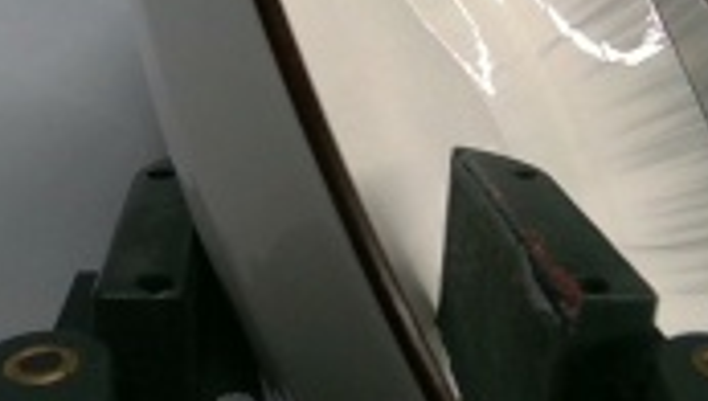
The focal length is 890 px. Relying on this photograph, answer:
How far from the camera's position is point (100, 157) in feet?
0.539

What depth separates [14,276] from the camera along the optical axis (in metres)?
0.144

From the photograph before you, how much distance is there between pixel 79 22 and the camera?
0.176m

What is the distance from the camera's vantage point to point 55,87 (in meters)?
0.165

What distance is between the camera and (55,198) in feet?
0.508

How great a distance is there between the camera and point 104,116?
0.556 feet
